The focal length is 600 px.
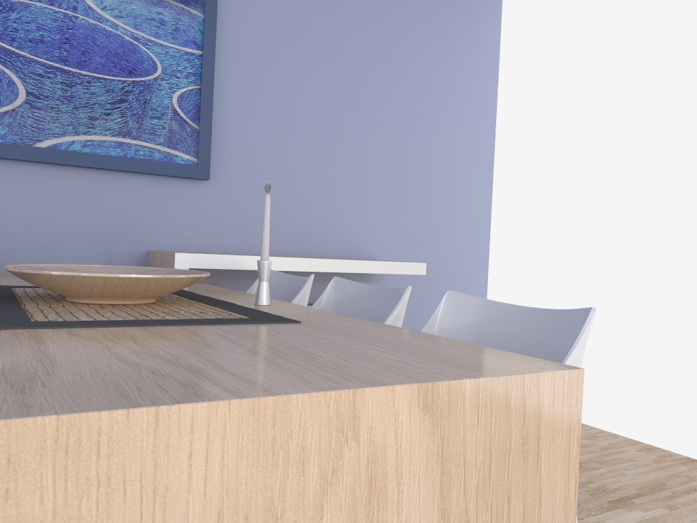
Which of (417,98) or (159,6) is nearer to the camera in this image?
(159,6)

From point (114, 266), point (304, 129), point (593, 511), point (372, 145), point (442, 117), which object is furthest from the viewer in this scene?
point (442, 117)

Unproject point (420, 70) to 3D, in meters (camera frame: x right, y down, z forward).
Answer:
(0.43, -1.15, 3.63)

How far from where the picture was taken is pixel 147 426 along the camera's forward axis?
58 centimetres

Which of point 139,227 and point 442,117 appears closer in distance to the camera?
point 139,227

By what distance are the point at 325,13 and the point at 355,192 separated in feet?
3.21

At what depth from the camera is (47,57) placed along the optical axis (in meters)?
2.54

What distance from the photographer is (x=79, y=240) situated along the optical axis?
270 centimetres

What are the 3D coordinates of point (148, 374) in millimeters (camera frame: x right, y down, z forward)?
(-240, 136, 726)

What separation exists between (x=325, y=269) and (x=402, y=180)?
1.03m

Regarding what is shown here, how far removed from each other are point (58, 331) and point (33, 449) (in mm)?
542

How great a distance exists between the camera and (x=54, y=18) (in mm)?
2549

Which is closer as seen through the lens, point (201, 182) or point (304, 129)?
point (201, 182)

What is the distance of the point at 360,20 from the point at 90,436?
10.6 ft

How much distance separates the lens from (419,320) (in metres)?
3.70

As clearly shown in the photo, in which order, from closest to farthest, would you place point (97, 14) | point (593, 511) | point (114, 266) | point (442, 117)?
point (114, 266) < point (593, 511) < point (97, 14) < point (442, 117)

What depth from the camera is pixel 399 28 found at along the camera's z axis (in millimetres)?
3539

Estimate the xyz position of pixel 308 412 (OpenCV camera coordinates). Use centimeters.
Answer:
(-5, 17, 67)

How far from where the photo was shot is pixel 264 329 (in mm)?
1169

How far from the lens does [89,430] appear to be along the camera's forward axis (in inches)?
21.9

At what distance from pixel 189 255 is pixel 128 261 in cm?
49

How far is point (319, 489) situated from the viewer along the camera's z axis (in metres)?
0.68

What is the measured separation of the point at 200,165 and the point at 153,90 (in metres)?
0.40
